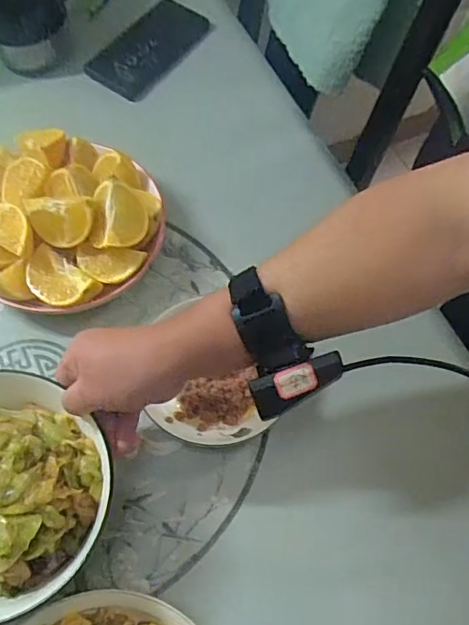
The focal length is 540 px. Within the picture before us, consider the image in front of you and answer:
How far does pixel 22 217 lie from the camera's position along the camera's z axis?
0.513 meters

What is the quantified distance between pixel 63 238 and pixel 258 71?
0.350 meters

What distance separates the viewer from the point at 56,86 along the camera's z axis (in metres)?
0.685

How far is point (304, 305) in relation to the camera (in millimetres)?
367

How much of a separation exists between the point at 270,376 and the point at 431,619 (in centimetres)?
25.9

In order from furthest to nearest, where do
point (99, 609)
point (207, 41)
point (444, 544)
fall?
point (207, 41)
point (444, 544)
point (99, 609)

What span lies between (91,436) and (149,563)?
0.121 m

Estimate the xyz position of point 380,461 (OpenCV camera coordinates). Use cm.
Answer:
(13.8, 14.2, 48.3)

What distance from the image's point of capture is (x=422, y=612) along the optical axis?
0.418 meters

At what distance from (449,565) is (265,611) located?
16.6 centimetres

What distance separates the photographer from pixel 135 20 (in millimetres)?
739

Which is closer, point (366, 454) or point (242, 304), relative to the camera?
point (242, 304)

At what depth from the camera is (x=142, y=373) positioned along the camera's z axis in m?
0.383

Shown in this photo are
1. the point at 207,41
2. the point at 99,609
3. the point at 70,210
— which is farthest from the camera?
the point at 207,41

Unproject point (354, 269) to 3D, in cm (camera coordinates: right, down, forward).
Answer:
(7.7, -2.5, 35.4)

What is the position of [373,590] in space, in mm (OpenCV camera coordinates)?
(121, 242, 427)

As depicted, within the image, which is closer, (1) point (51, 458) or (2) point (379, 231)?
(2) point (379, 231)

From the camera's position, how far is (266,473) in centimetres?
47.1

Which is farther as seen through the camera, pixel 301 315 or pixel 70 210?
pixel 70 210

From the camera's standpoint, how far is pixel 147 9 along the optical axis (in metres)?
0.739

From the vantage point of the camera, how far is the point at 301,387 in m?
0.381

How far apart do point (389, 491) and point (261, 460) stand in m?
0.121

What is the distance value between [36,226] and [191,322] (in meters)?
0.223
